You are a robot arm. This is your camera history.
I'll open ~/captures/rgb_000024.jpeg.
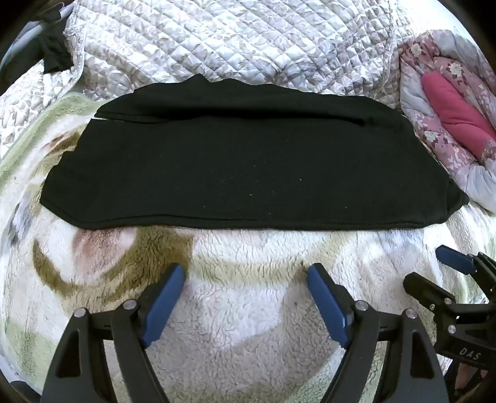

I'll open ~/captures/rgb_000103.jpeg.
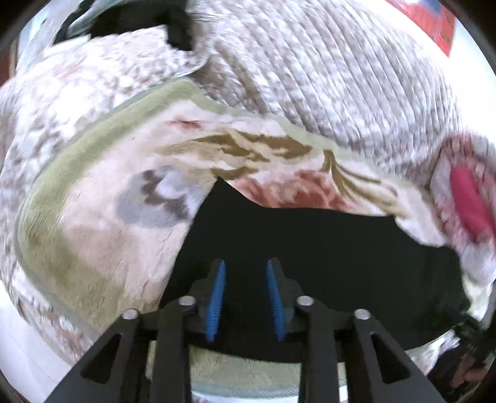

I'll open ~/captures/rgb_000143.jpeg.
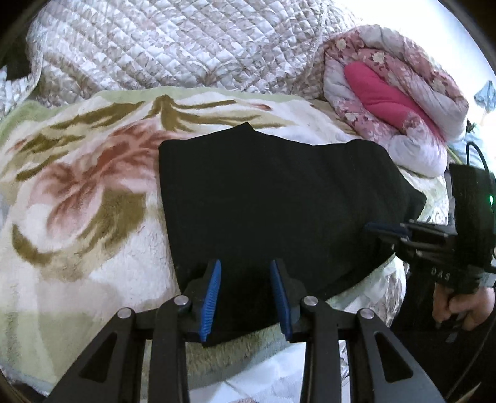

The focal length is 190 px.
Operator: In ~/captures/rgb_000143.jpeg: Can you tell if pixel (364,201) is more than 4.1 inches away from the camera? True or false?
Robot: True.
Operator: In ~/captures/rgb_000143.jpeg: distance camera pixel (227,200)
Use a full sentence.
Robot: The distance between the lens and pixel (227,200) is 6.4 inches.
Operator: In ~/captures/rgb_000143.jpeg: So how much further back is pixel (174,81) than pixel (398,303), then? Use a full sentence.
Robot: The distance from the camera to pixel (174,81) exceeds that to pixel (398,303) by 8.0 inches.
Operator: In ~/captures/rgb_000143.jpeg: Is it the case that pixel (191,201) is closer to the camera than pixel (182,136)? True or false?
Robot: True.
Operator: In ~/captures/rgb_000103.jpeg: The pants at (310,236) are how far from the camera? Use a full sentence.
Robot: The picture puts the pants at (310,236) at a depth of 8.5 inches.
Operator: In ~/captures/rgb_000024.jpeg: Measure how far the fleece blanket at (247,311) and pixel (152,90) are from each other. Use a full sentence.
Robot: Measured point to point, the fleece blanket at (247,311) and pixel (152,90) are 13.3 inches apart.
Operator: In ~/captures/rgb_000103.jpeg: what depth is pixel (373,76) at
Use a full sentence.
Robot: Looking through the camera, pixel (373,76) is about 14.0 inches away.
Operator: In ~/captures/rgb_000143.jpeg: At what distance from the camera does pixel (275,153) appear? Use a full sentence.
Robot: Pixel (275,153) sits 8.9 inches from the camera.
